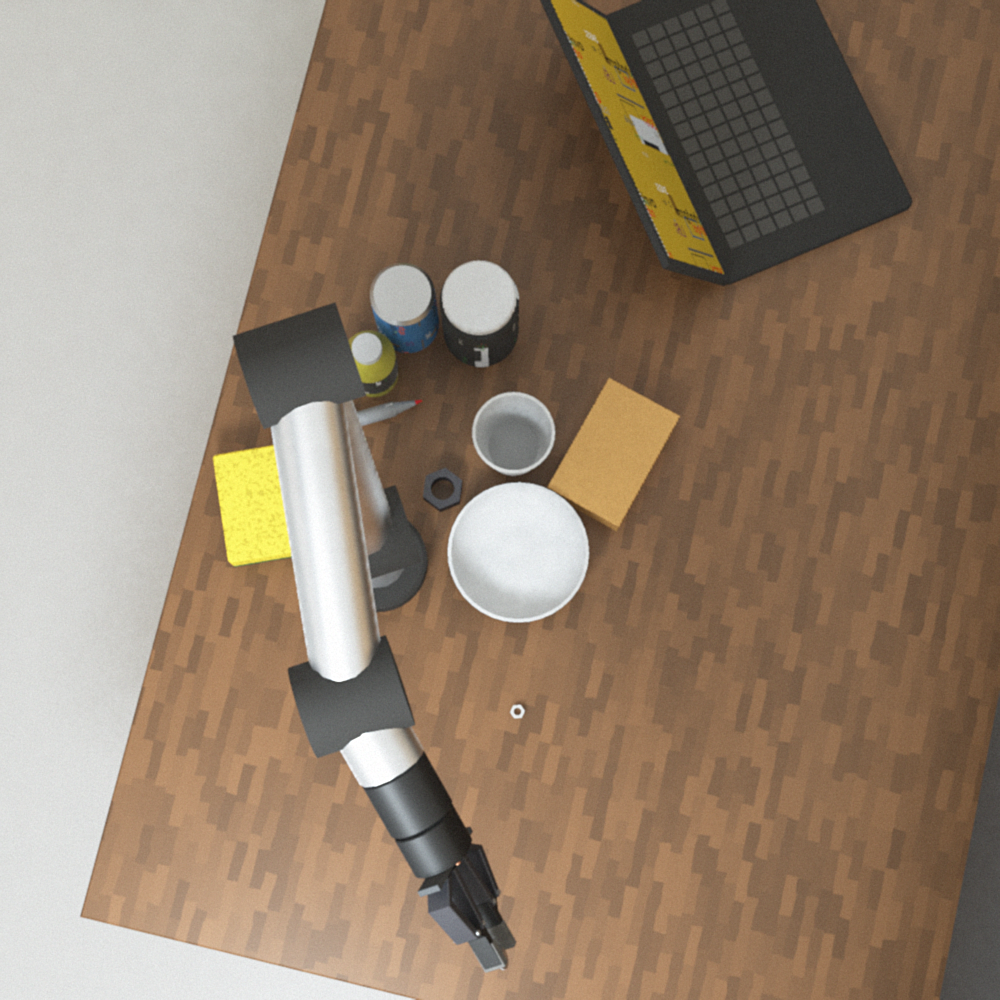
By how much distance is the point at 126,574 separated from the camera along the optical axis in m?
2.73

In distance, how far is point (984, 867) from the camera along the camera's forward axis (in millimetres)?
1909

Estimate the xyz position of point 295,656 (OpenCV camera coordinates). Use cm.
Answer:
(-21.2, 16.3, 202.7)

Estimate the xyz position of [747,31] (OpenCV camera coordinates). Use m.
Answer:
(0.270, -0.511, 2.127)

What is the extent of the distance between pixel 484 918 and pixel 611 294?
0.72m

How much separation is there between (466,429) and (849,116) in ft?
1.76

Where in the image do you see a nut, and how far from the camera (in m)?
(439, 477), 2.039 m

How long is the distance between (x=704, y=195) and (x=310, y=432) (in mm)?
725

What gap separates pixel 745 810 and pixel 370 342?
0.61 m

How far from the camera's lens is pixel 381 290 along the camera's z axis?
1.97 metres

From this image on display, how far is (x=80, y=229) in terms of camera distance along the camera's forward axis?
281.2 cm

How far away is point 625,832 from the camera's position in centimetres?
199.6

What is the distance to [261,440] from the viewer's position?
2065 millimetres

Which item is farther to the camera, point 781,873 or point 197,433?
point 197,433

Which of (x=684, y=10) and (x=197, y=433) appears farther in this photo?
(x=197, y=433)

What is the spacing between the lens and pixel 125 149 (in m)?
2.83

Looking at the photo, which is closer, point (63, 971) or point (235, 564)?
point (235, 564)

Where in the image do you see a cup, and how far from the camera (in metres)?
(513, 433), 2.062 metres

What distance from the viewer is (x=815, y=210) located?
6.863 ft
